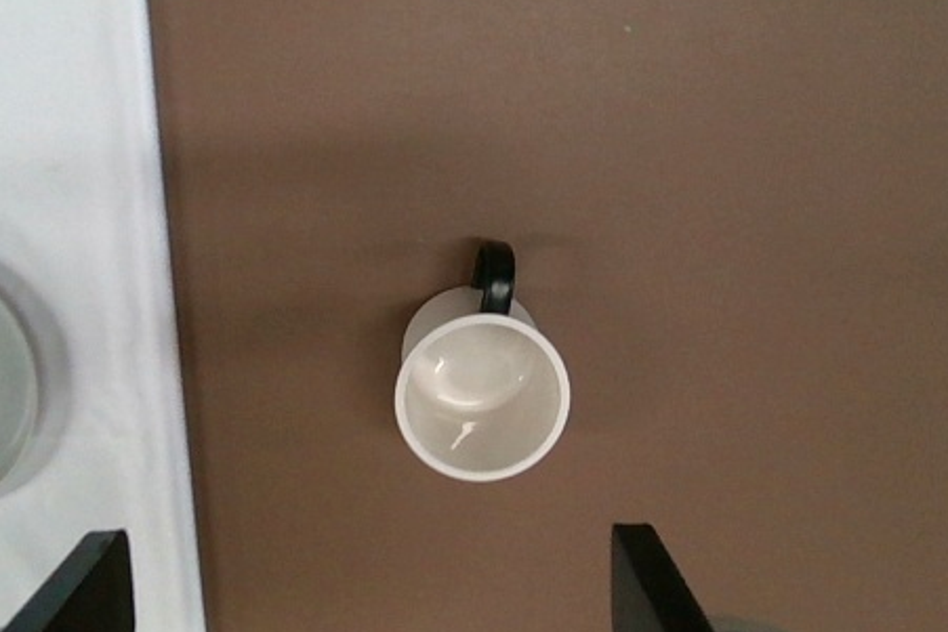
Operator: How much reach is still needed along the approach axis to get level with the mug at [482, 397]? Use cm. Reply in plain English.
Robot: In the gripper's forward direction, the gap from the tips to the mug at [482, 397] measures 35.2 cm.
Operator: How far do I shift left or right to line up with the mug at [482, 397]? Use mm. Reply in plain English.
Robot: In the left-right direction, the mug at [482, 397] is displaced from the claw by 51 mm right.
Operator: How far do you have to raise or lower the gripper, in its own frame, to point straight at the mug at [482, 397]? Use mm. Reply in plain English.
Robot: The gripper's vertical error to the mug at [482, 397], expressed in its own frame, is 80 mm down.
